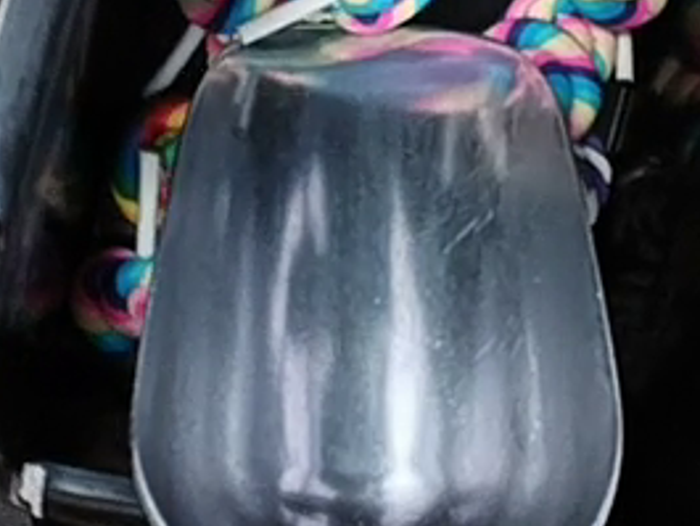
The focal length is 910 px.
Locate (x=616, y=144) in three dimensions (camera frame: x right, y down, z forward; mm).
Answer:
(56, -25, 182)

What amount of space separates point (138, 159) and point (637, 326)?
0.314ft

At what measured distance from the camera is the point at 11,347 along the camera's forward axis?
105 mm

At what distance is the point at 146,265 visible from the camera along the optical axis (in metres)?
0.159

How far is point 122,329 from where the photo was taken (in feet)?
0.528

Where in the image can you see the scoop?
[373, 347]

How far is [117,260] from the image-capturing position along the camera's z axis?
15.9 centimetres

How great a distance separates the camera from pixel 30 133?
0.092 meters

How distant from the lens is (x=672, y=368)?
0.484ft

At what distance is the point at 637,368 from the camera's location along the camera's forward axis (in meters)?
0.158

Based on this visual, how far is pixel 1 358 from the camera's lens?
0.100m

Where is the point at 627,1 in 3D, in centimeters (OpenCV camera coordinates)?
(5.5, -5.1, 16.7)
